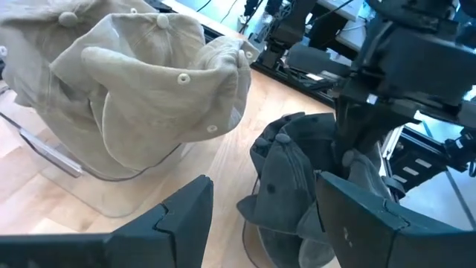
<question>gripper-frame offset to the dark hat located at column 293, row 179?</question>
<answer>4.3 centimeters to the right, 6.7 centimeters down and 11.6 centimeters forward</answer>
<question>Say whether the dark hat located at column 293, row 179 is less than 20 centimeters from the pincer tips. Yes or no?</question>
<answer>yes</answer>
